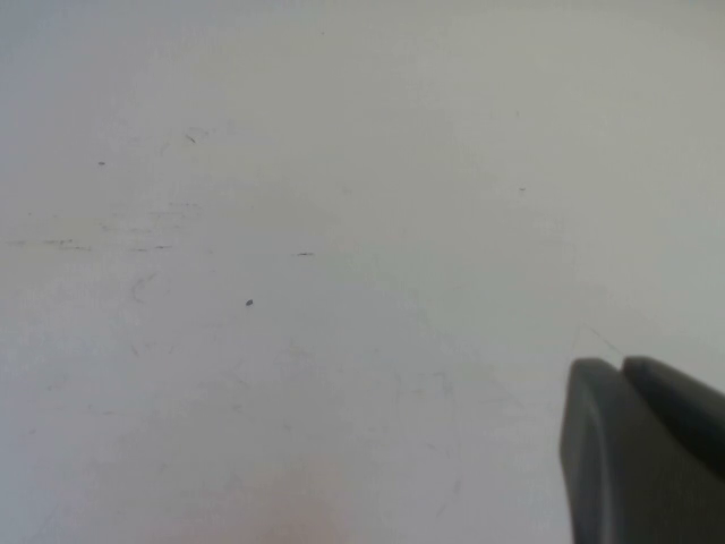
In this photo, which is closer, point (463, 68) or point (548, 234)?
point (548, 234)

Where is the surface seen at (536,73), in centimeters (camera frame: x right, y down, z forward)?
(13.8, -15.6, 52.1)

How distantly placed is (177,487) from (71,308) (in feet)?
0.425

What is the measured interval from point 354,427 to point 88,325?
0.146 m

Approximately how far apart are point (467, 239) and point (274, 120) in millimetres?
176

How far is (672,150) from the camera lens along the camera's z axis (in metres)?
0.450

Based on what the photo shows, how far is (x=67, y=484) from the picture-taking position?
10.54 inches

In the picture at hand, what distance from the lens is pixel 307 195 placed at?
420mm

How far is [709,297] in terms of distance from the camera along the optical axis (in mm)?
346

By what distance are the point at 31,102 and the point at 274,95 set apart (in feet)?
0.570

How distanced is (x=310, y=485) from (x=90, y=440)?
0.314 ft

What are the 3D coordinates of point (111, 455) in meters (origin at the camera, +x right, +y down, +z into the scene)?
(-0.098, 0.071, 0.280)

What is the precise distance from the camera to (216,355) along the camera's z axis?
32.4cm

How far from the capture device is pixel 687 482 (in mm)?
76

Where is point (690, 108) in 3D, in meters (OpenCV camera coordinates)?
(0.237, -0.121, 0.486)

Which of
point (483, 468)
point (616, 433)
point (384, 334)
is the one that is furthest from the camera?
point (384, 334)

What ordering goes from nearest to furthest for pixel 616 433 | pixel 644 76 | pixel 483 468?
pixel 616 433 → pixel 483 468 → pixel 644 76

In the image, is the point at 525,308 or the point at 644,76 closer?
the point at 525,308

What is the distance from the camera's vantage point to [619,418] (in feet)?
0.298

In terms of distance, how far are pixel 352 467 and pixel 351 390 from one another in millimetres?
41

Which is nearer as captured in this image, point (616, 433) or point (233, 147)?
point (616, 433)

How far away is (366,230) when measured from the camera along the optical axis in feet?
1.297

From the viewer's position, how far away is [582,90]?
50.3 centimetres
